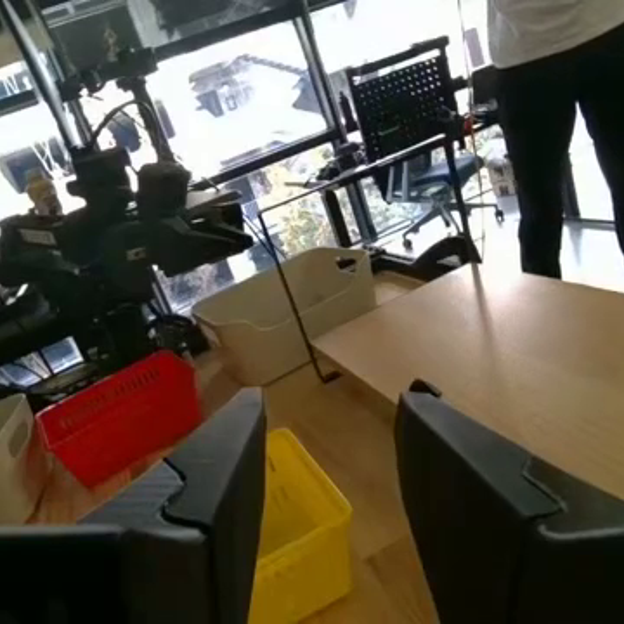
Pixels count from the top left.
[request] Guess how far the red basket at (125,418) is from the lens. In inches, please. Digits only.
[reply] 20.7
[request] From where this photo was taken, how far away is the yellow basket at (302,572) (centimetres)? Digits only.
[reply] 29.3
